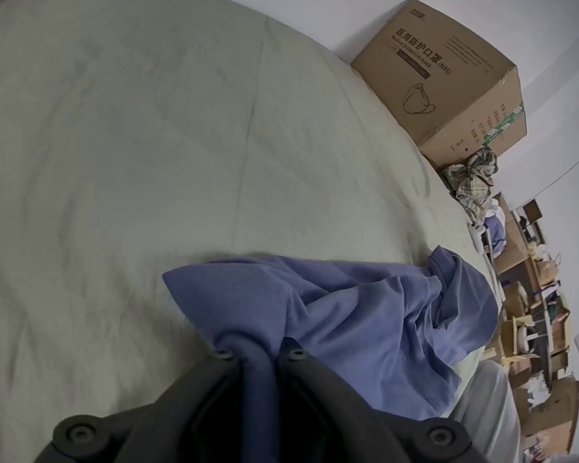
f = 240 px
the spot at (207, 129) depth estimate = 18.0 centimeters
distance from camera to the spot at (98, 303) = 8.5 centimeters
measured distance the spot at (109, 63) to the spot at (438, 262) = 43.1 centimeters
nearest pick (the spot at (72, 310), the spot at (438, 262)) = the spot at (72, 310)
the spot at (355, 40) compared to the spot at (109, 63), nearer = the spot at (109, 63)
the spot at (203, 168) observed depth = 15.9 centimeters
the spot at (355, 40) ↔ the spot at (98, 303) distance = 128.5 centimeters
